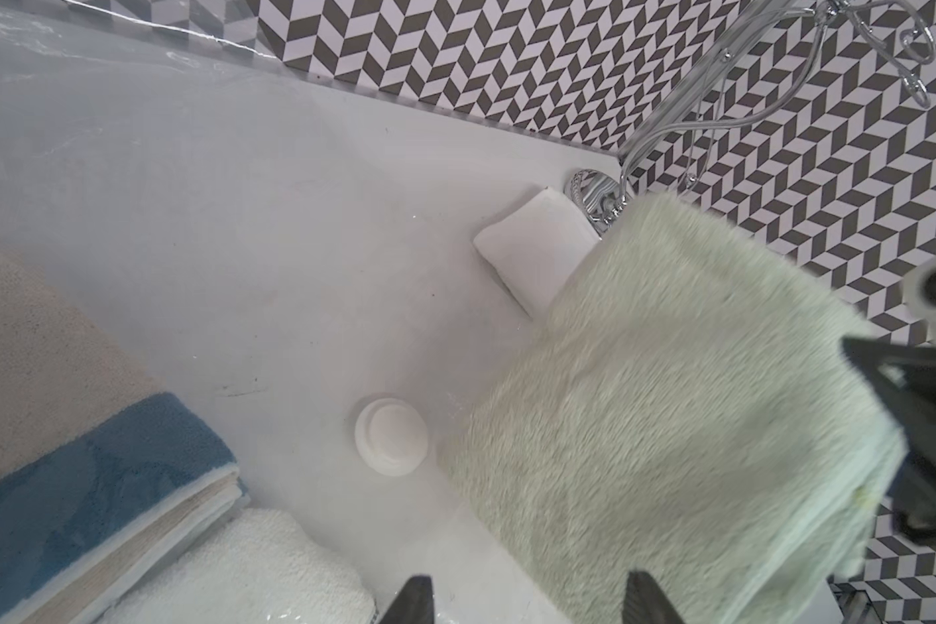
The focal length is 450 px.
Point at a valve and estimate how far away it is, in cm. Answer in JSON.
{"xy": [392, 434], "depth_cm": 33.9}
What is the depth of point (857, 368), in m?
0.19
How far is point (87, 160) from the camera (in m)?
0.31
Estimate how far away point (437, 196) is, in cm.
49.3
